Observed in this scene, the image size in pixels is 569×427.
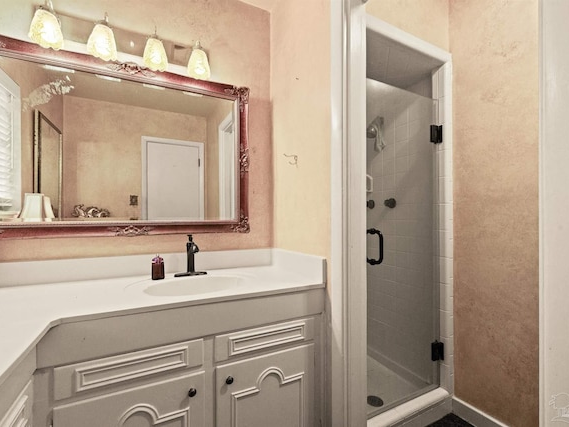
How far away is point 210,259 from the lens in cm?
168

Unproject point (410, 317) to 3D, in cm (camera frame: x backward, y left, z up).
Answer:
(-201, -85, -70)

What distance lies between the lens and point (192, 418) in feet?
3.51

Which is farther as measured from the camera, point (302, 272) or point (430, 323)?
point (430, 323)

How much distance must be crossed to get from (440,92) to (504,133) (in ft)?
1.53

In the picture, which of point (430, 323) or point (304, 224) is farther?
point (430, 323)

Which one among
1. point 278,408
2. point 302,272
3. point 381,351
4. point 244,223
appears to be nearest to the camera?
point 278,408

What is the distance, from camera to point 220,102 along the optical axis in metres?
1.73

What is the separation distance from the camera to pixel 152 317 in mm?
1010

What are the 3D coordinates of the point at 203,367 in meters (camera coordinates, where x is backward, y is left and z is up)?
(-1.10, 0.30, -0.56)

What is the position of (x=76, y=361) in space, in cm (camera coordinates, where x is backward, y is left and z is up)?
(-91, 63, -45)

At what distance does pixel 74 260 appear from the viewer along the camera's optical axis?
1377 millimetres

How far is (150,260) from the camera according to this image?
1536 mm

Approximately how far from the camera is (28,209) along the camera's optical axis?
4.25 ft

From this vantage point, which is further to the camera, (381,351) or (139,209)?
(381,351)

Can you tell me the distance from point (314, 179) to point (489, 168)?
0.98m

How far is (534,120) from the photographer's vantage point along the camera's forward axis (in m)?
1.42

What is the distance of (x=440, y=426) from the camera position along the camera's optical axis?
1.64 m

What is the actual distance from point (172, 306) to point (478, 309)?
1606mm

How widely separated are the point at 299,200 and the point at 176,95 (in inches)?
34.6

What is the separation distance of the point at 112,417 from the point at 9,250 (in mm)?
874

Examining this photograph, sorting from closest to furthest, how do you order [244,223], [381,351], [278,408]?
[278,408], [244,223], [381,351]

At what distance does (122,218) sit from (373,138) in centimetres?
165
